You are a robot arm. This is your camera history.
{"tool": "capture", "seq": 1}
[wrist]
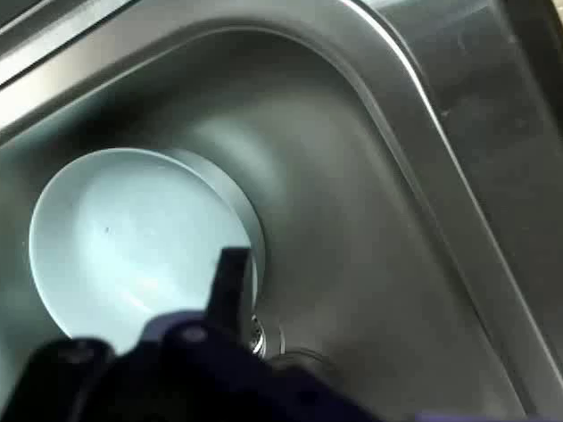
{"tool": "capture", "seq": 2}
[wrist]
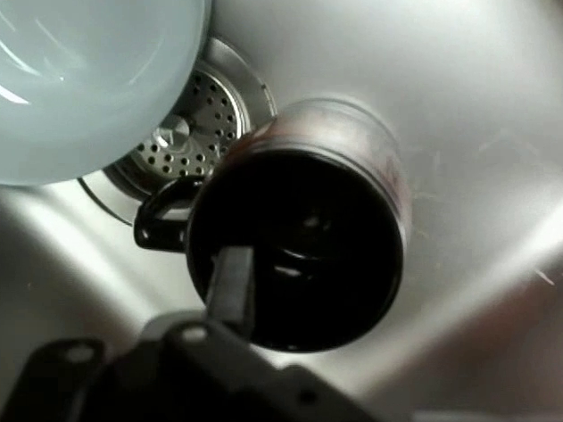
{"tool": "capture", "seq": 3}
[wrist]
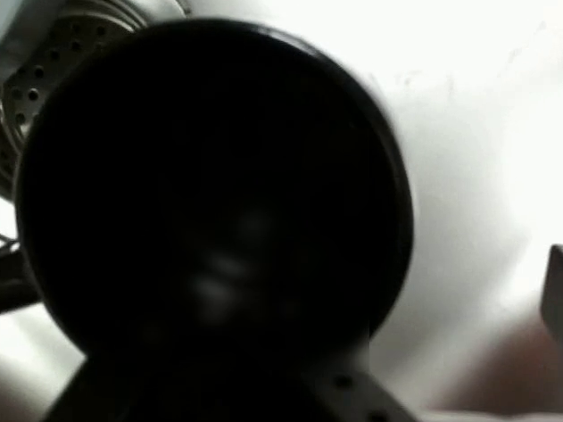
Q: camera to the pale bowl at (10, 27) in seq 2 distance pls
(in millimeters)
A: About 345 mm
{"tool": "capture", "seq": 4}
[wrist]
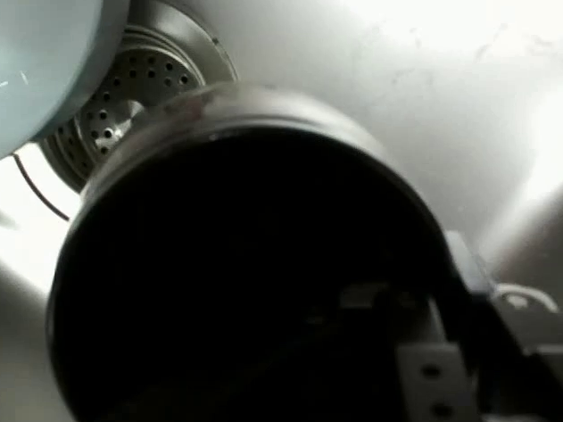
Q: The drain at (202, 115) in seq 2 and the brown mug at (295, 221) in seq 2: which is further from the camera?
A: The drain
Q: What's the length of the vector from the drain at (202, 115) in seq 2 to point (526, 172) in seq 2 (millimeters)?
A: About 172 mm
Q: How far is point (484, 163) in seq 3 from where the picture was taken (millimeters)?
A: About 236 mm
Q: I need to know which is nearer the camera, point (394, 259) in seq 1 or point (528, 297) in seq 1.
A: Point (528, 297) in seq 1
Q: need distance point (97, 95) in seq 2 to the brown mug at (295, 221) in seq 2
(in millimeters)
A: About 154 mm
